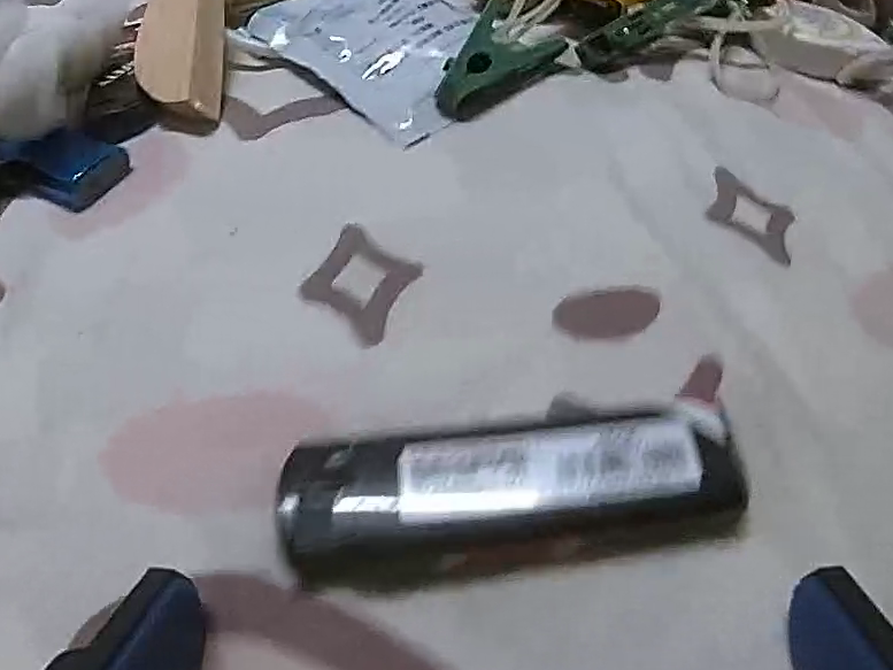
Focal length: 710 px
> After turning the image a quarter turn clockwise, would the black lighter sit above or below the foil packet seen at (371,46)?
Below
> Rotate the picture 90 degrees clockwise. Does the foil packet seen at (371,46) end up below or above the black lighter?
Above
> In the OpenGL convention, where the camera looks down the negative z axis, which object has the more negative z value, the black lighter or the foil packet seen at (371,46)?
The foil packet
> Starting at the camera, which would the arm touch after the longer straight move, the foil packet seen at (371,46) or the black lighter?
The foil packet
